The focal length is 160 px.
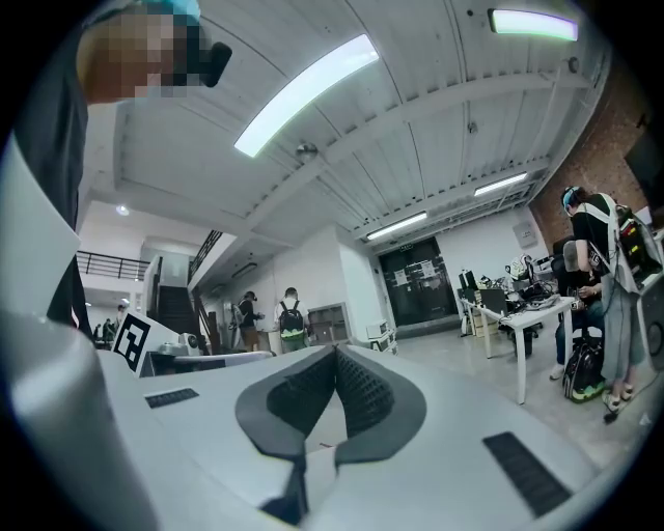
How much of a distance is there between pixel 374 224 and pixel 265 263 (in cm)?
321.2

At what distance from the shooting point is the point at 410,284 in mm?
4843

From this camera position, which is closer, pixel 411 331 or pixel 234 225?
pixel 234 225

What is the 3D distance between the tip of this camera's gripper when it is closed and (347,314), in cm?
272.4

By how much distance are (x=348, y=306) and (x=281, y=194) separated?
6.958ft

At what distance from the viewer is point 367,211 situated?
3.164m

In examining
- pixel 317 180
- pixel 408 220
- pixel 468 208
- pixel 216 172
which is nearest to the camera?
pixel 216 172

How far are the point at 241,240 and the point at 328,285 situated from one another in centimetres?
194.6

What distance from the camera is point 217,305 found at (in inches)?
210.25

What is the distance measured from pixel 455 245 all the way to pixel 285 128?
5043 mm

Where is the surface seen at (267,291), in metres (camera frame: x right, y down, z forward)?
(-1.903, 0.604, 4.105)

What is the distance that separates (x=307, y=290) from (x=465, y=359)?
10.574 feet

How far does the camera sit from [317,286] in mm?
3189

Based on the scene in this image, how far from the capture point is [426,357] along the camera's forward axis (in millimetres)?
2630

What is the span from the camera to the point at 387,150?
71.11 inches

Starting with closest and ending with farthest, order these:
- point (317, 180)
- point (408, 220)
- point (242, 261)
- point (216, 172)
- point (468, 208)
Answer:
point (216, 172)
point (317, 180)
point (408, 220)
point (468, 208)
point (242, 261)

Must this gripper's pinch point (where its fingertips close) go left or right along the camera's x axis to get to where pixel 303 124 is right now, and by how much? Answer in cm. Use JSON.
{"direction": "left", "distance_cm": 34.7}

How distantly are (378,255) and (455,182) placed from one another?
342.7cm

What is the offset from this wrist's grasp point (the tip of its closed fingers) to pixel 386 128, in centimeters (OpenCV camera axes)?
(53.7, -156.2, 119.0)

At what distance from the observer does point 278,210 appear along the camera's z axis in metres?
2.606

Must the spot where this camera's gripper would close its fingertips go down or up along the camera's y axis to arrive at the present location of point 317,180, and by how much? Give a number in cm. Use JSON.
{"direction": "up", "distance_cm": 139.5}

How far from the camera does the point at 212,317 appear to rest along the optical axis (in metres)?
3.508

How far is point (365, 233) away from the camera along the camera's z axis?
12.301 feet

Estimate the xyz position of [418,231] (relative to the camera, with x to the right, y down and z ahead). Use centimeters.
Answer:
(251.7, -117.4, 444.7)

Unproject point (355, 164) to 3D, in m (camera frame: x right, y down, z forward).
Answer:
(0.268, -1.500, 1.982)

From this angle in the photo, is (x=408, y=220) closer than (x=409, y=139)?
No

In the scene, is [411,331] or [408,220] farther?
[411,331]
